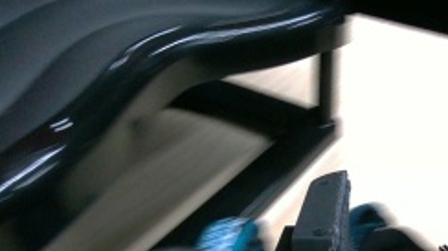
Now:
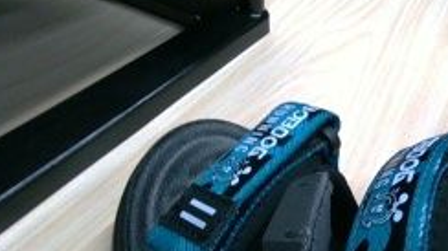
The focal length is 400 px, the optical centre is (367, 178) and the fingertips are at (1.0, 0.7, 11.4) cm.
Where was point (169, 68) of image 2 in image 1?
[259, 186]
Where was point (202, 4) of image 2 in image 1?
[283, 115]
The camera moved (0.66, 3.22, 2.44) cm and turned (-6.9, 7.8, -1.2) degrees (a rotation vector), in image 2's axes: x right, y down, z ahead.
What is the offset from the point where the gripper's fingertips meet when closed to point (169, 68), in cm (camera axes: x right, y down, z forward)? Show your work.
Same point in image 1: (259, 186)
Lens distortion: small
Without the rotation = (259, 186) rotated by (6.9, -7.8, 1.2) degrees = (197, 134)
Shift in y = 134 − 68 = 66 px
Pixels from centre = 134 − 178 = -44 px
Depth = (focal length × move down − pixels from centre × move ahead) / shift = (400 × 3.22 − (-44) × 2.44) / 66 = (1288 − (-107.36)) / 66 = 1395.36 / 66 = 21.1 cm
Right of the camera = (x − centre x) × depth / focal length = (169 − 367) × 21.1 / 400 = -10.4 cm
Down from the camera = (y − centre y) × depth / focal length = (68 − 178) × 21.1 / 400 = -5.8 cm
From the fingertips = (right, down, depth) − fingertips = (-10.4, -5.8, 21.1) − (1.0, 0.7, 11.4) = (-11.4, -6.5, 9.7) cm
Between the fingers? no
